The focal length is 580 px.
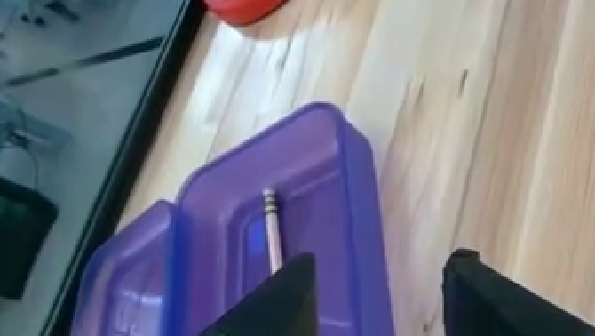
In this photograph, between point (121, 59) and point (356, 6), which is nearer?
point (356, 6)

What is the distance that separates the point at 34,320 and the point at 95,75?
133.3 centimetres

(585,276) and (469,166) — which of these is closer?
(585,276)

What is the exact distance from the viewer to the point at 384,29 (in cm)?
37.0

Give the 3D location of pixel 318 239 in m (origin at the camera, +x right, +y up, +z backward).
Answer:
(0.013, -0.041, -0.329)

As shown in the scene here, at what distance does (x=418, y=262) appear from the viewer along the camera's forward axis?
279 mm

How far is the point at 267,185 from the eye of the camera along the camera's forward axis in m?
0.370

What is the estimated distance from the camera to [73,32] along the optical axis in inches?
146.03

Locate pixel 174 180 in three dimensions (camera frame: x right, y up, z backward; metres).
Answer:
(-0.098, -0.010, -0.470)

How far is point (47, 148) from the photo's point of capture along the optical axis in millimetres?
3090

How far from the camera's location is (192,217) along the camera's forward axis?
1.264 ft

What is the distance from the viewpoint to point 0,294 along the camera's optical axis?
2.557 m

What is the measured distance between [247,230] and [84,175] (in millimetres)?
2503

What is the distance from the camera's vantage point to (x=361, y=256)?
0.270 metres

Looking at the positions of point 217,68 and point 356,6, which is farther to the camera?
point 217,68

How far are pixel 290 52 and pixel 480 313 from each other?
36.9 centimetres

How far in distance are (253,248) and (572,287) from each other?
0.644 feet
